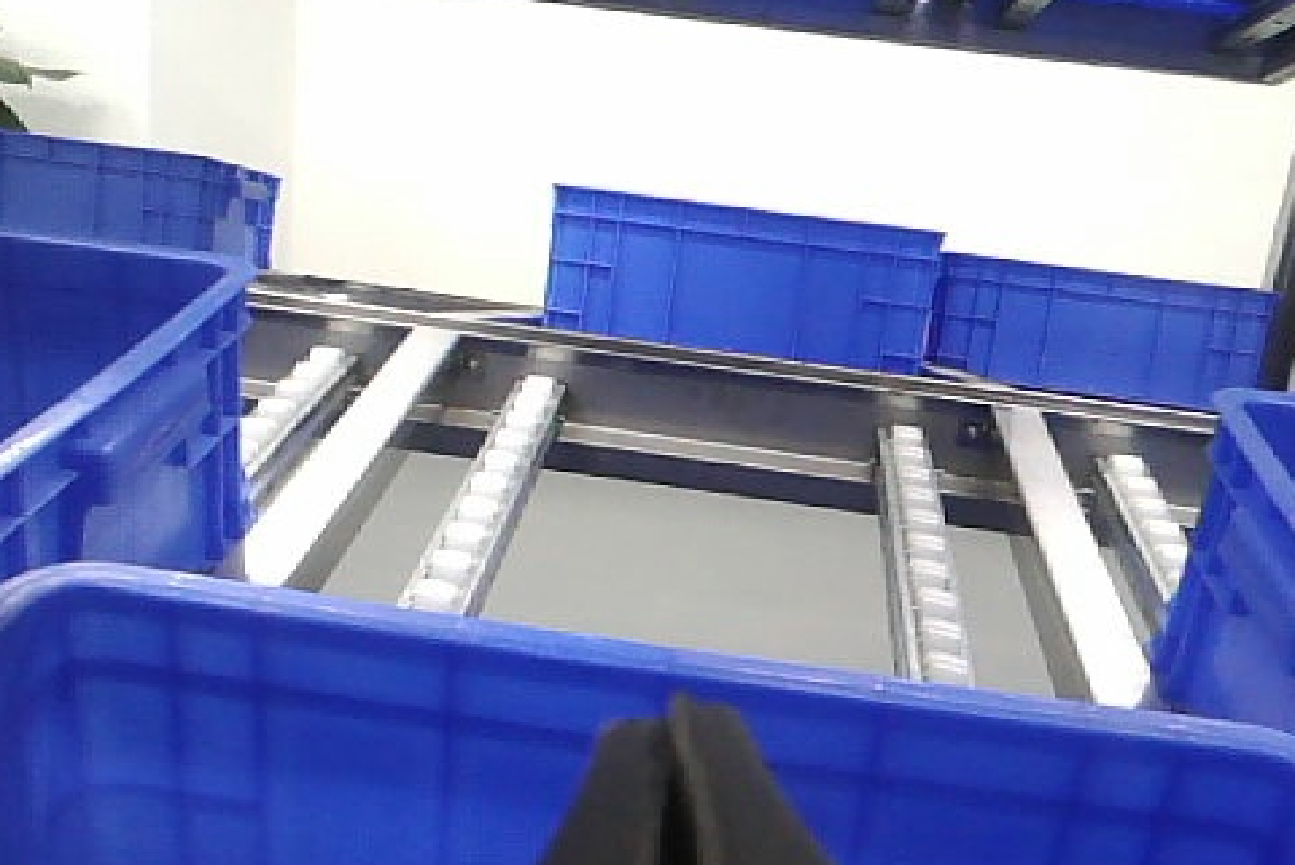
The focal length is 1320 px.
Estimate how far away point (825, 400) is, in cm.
110.2
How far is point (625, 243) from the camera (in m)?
1.471
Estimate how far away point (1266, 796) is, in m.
0.420
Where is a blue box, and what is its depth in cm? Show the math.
Pixel: (682, 273)
Edges: (550, 257), (930, 304)
Span in pixels = √((930 - 550)² + (304 - 257)²) = 383 px
Real span ≈ 42.4 cm
Distance from the camera = focal length · real span / span in pixels = 1320 · 42.4 / 383 = 146.1 cm
